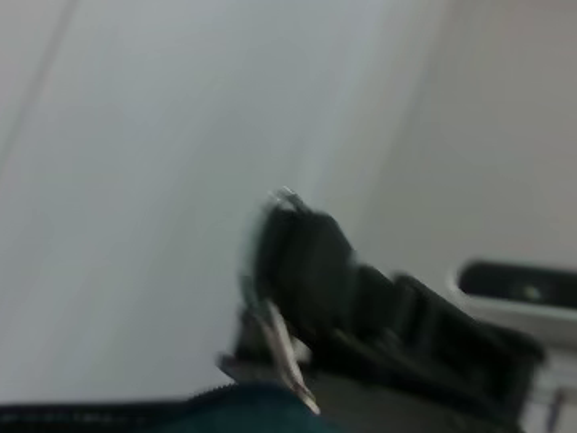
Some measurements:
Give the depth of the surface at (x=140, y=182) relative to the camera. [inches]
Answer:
The estimated depth of the surface at (x=140, y=182) from the camera is 31.1 inches.
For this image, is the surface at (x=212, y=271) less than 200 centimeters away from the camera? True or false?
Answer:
True.
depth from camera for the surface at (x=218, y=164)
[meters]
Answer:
The surface at (x=218, y=164) is at a depth of 0.924 meters.
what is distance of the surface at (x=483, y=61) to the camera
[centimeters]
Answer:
The distance between the lens and the surface at (x=483, y=61) is 155.4 centimeters.
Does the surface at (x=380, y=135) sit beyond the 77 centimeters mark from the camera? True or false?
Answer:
True.
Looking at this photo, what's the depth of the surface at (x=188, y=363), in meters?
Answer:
From where the picture was taken, the surface at (x=188, y=363) is about 1.058 meters away.
